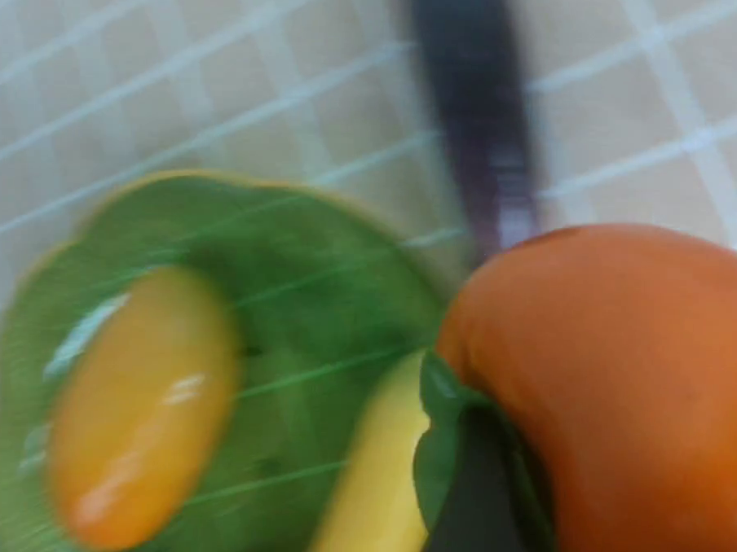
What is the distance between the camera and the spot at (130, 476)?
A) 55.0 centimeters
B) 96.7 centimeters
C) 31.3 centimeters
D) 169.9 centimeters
C)
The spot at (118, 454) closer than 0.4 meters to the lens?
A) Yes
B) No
A)
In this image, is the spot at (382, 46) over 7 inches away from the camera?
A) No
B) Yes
B)
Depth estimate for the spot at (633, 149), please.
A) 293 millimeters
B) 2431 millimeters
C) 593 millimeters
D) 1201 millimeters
A)
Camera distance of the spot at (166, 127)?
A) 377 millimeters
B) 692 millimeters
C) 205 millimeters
A)
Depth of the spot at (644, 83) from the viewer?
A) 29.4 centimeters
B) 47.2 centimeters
A)
